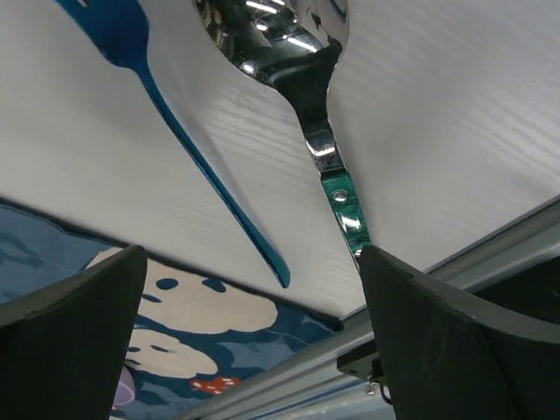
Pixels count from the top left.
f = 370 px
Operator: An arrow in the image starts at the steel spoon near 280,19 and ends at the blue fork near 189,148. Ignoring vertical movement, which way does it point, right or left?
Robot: left
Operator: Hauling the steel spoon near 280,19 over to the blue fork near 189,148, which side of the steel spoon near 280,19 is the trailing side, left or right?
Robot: right
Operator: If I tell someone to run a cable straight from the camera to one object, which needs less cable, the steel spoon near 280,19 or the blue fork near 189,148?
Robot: the steel spoon
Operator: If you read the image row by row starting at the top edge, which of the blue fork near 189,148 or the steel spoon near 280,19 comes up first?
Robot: the steel spoon
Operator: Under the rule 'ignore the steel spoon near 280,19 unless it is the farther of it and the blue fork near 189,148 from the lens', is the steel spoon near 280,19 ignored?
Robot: yes
